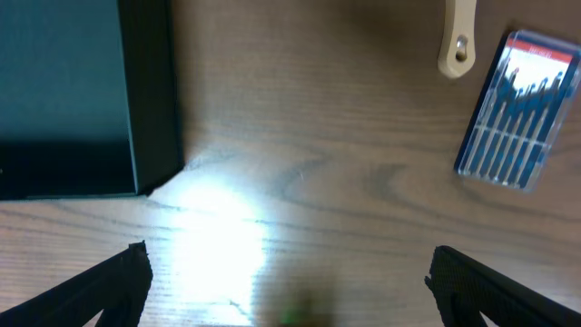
<question>What is the beige tool handle's position relative to the fingertips, in the tool frame?
[1] right 14.6 cm, up 4.7 cm, forward 19.8 cm
[2] right 14.6 cm, down 4.7 cm, forward 19.8 cm
[3] left 14.6 cm, up 4.7 cm, forward 19.8 cm
[4] left 14.6 cm, down 4.7 cm, forward 19.8 cm</question>
<answer>1</answer>
